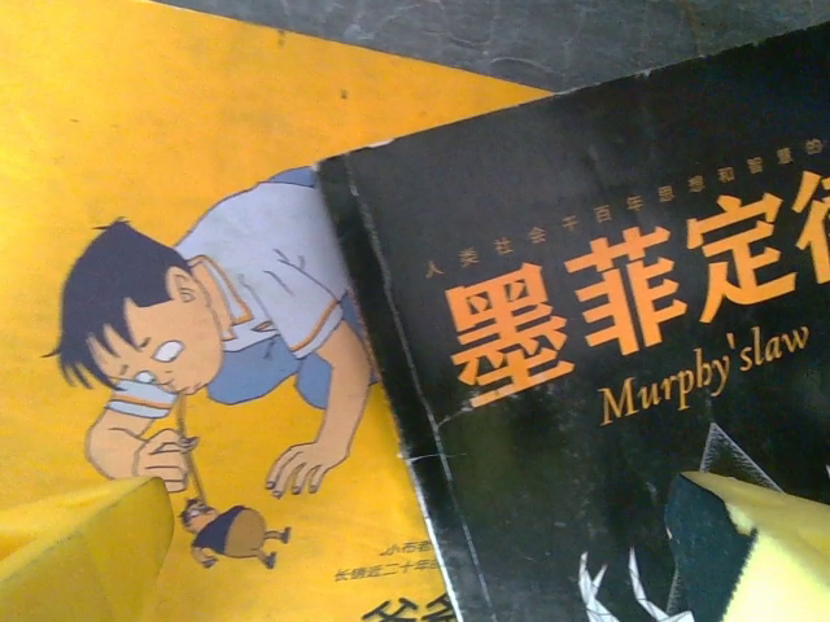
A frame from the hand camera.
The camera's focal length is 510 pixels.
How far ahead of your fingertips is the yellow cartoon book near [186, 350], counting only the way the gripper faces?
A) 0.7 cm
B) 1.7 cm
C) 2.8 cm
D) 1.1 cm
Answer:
C
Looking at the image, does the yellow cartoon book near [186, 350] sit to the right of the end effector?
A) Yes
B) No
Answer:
B
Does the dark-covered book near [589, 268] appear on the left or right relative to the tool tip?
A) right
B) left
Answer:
A
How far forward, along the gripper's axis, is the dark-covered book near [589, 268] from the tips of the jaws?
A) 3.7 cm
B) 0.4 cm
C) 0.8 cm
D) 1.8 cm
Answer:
A
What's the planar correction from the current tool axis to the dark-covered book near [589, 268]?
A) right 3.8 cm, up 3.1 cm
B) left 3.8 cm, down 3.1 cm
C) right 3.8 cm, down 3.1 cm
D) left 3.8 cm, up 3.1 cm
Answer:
A
